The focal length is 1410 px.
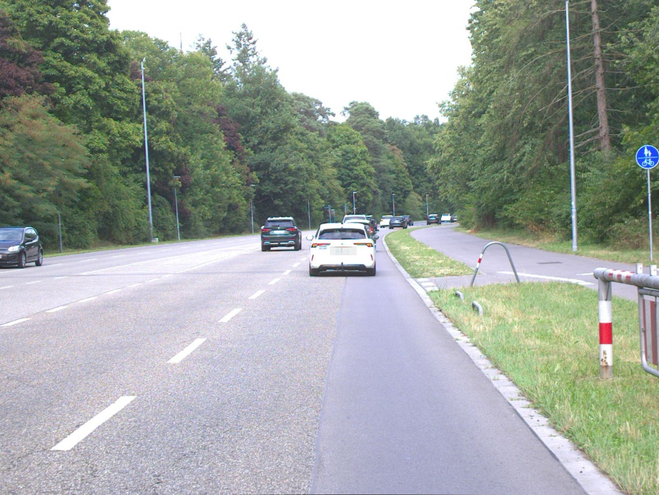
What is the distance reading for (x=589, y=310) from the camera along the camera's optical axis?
2151 centimetres

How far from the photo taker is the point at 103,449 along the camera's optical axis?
977cm

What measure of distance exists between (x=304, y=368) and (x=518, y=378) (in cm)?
259

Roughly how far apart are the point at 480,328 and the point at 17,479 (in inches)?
430

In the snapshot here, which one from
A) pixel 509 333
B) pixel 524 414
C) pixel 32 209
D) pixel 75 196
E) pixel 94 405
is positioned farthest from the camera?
pixel 75 196

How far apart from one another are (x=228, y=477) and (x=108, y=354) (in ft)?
27.2

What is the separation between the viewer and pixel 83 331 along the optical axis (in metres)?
20.2

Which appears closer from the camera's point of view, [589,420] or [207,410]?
[589,420]

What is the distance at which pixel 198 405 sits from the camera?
1203 cm

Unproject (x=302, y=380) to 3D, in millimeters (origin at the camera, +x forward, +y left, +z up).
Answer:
(13953, 261, -1301)

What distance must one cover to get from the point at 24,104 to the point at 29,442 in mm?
64746

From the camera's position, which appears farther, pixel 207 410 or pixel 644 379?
pixel 644 379

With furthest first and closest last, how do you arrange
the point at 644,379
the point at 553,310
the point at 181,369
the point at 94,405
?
the point at 553,310, the point at 181,369, the point at 644,379, the point at 94,405

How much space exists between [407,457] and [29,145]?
209 ft

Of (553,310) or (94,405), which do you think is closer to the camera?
(94,405)

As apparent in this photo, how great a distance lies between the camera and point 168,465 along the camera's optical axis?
9.03 m

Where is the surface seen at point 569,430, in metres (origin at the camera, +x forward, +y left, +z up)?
(10.02, -1.70, -1.29)

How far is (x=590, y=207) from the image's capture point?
55.0 metres

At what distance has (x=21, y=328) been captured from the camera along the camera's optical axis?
20838 millimetres

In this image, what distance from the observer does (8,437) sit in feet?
33.9

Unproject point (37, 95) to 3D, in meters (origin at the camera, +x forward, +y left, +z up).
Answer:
(72.87, 15.04, 7.77)

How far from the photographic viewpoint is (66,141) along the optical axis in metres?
74.1

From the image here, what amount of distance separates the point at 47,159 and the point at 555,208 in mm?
26271
